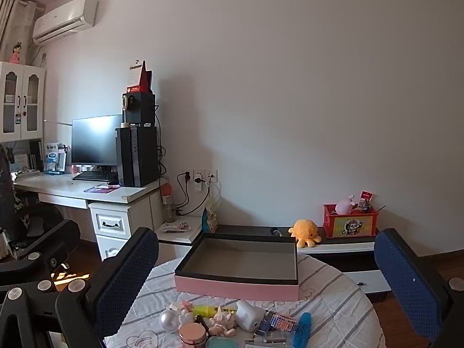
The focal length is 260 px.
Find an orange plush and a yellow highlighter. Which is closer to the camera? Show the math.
Orange plush: pixel (303, 231), depth ≈ 146.2 cm
Yellow highlighter: pixel (213, 310), depth ≈ 45.9 cm
Comparison: 45.9 < 146.2
Closer to the camera: yellow highlighter
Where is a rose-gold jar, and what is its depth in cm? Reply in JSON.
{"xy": [193, 333], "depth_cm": 34.3}
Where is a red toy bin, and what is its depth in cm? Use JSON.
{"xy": [350, 226], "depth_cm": 152.5}
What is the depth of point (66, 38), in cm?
175.5
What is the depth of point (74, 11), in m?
1.540
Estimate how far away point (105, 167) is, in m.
1.705
